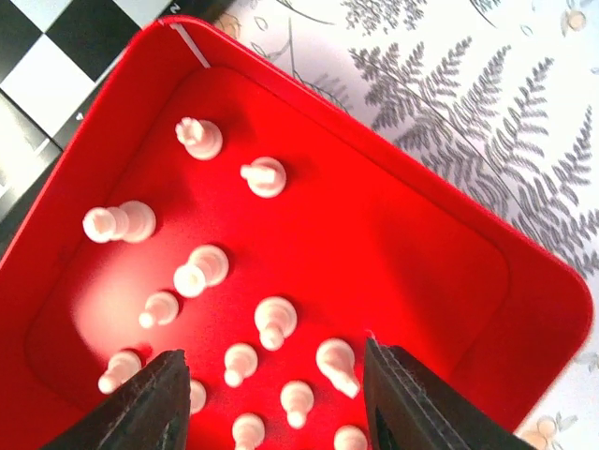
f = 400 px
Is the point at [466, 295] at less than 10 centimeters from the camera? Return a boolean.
False

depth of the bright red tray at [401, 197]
About 18.9 centimeters.

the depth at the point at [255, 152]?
About 18.7 centimeters.

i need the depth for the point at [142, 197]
About 18.9 centimeters.

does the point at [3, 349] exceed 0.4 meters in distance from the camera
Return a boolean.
False

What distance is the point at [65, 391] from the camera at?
About 19.5 centimeters.

